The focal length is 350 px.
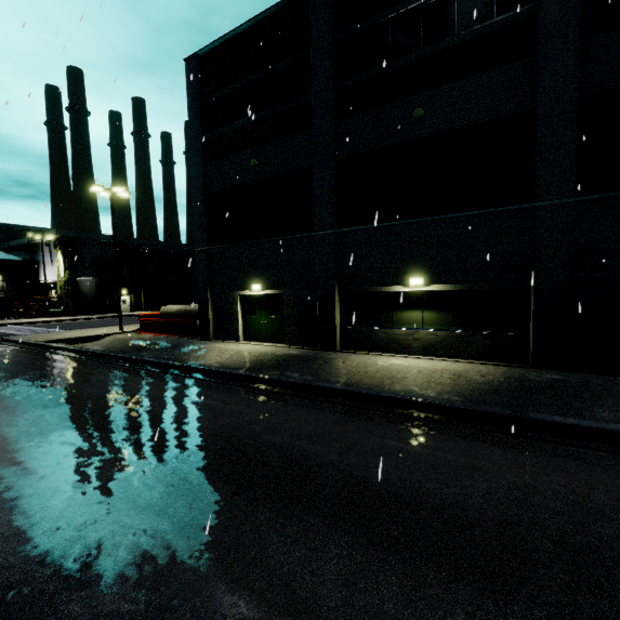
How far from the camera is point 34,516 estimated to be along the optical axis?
173 inches

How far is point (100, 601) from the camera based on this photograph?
313cm

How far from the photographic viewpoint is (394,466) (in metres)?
5.33

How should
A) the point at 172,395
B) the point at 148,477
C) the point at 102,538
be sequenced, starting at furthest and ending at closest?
1. the point at 172,395
2. the point at 148,477
3. the point at 102,538

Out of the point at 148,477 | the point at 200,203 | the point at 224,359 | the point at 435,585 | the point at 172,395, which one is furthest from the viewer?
the point at 200,203

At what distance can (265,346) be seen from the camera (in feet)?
55.0

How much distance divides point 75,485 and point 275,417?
146 inches

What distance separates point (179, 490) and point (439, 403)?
5324mm

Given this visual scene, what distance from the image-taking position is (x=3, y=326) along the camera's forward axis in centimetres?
3482

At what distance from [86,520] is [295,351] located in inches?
444

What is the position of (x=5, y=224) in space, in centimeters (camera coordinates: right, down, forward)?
(-5322, -1476, 6191)

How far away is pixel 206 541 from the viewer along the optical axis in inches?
151

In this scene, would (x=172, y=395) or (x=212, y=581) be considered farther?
(x=172, y=395)

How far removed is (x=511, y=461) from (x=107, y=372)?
504 inches

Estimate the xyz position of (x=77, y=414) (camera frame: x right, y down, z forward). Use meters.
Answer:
(-5.49, 2.51, 8.19)

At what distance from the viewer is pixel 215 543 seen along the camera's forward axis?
12.5 feet

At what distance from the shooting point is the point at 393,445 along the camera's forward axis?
6077 millimetres

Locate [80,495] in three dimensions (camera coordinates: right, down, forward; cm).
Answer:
(-323, 262, 485)

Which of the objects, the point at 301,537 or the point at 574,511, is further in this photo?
the point at 574,511

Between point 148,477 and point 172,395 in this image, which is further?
point 172,395

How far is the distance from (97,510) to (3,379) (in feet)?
35.8

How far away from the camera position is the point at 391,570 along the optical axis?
3.34m

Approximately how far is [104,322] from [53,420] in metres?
32.0
